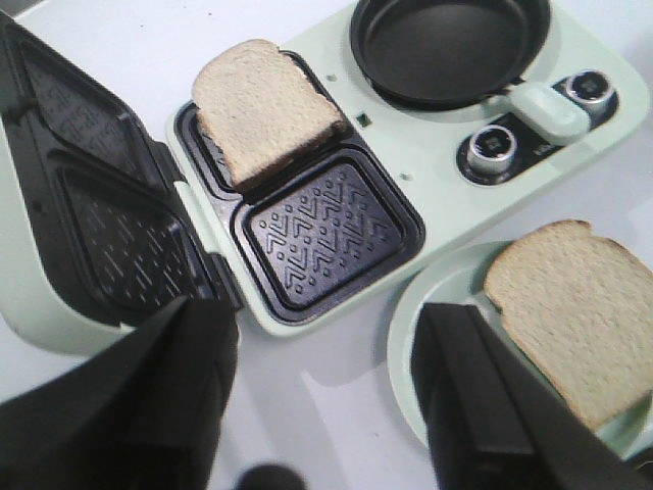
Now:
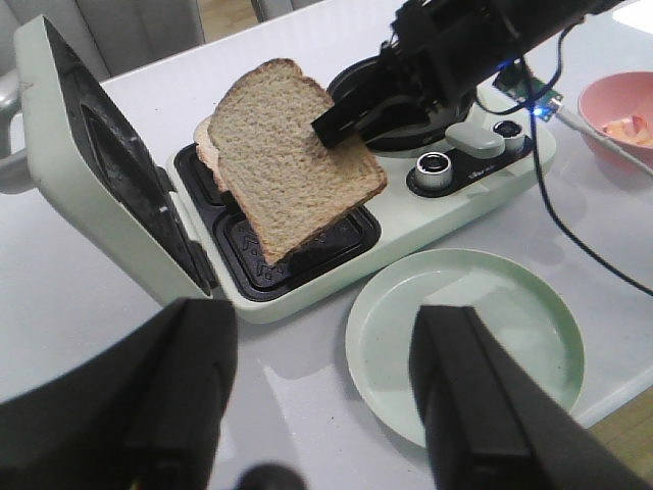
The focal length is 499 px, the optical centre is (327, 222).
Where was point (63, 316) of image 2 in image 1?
hidden
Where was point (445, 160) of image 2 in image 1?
[508, 140]
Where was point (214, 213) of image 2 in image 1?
[230, 204]
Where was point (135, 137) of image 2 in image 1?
[124, 113]
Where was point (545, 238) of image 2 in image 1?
[619, 213]
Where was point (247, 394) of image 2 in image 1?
[287, 405]
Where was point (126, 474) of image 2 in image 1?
on the gripper
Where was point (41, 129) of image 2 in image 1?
[0, 242]
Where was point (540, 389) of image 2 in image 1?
on the gripper
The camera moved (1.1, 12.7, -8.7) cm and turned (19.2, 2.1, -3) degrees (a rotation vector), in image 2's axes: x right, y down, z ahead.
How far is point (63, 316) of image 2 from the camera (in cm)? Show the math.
In image 1: hidden, so can't triangulate
Depth by eye: about 50.9 cm
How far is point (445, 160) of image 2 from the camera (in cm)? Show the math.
In image 1: (508, 140)
Lens distortion: small
With the camera's turn undone = (508, 140) rotated by (-19.2, -2.1, 3) degrees = (488, 318)
Shift in y = 318 - 160 = 158 px
Pixels from centre = 318 - 222 = 96 px
Depth = (focal length * move down - pixels from centre * move ahead) / shift = (499 * 12.7 - 96 * (-8.7)) / 158 = (6337.3 - (-835.2)) / 158 = 7172.5 / 158 = 45.4 cm
